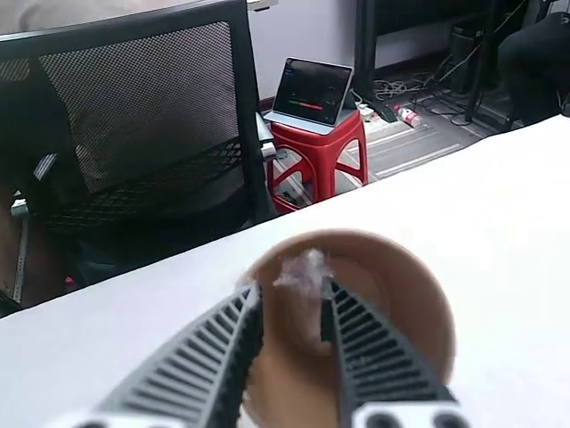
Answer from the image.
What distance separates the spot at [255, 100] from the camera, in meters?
0.717 meters

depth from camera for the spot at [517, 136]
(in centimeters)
60.6 centimeters

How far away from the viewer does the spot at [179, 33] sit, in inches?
21.6 inches

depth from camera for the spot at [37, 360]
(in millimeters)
398 millimeters

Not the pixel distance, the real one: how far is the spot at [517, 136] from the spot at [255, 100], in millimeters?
427 millimeters

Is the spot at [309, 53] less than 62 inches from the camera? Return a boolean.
False

